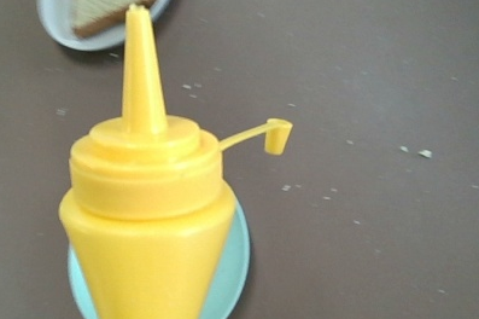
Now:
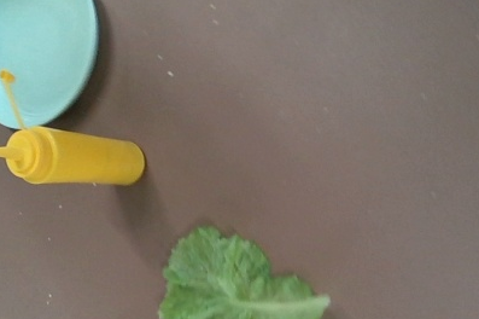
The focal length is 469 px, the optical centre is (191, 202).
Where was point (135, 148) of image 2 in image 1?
out of view
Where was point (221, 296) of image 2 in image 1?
out of view
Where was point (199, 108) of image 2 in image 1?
out of view
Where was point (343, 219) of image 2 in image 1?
out of view
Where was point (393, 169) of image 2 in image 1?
out of view
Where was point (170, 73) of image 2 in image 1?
out of view
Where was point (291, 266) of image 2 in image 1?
out of view
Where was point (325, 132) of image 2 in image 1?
out of view
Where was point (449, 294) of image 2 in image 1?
out of view
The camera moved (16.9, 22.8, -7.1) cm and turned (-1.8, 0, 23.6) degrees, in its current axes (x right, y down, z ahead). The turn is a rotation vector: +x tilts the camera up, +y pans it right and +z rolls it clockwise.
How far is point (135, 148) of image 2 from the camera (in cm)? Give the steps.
Match in image 1: out of view, so can't triangulate
Depth by eye ~ 48.8 cm
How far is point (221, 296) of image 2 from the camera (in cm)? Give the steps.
Match in image 1: out of view, so can't triangulate
Depth by eye ~ 43.7 cm
